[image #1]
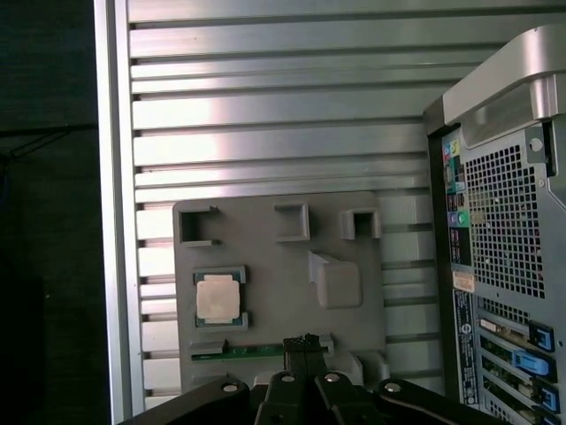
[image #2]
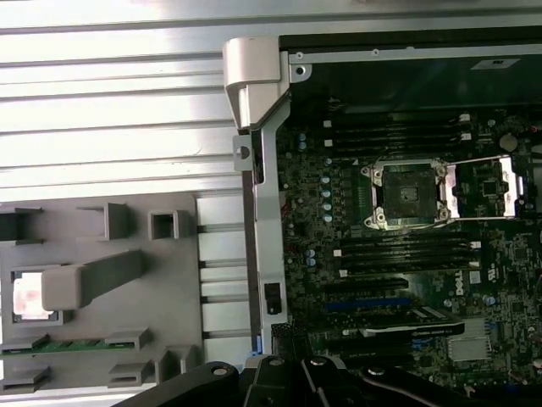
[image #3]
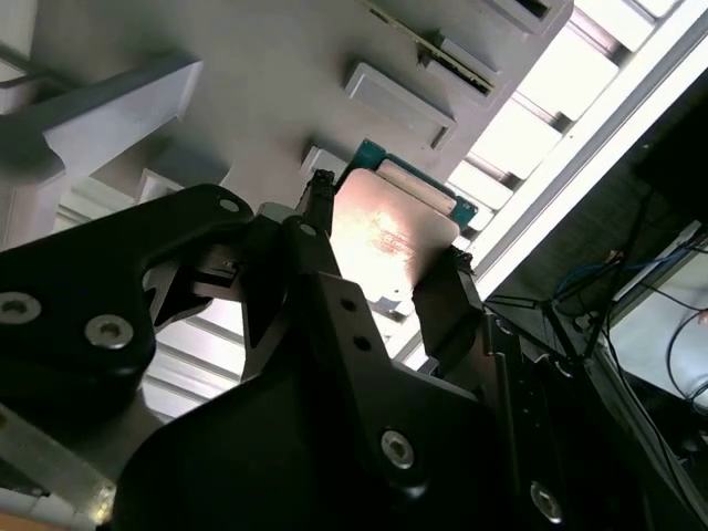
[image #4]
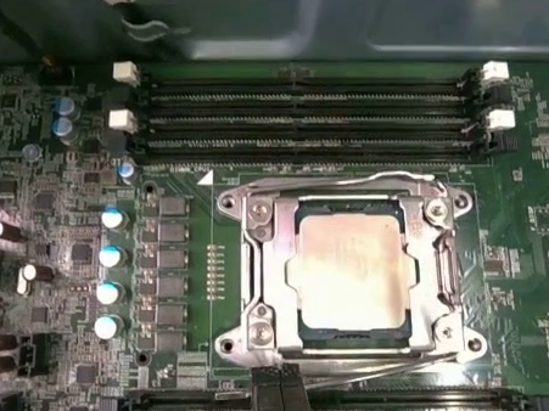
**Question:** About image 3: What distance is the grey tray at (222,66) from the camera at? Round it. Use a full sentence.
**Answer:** In camera coordinates, the grey tray at (222,66) has a depth of 9 in.

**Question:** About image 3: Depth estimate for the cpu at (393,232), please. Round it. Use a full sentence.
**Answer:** The picture puts the cpu at (393,232) at a depth of 6 in.

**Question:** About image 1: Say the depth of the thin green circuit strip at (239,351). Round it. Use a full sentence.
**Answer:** The distance between the camera and the thin green circuit strip at (239,351) comes out to 14 in.

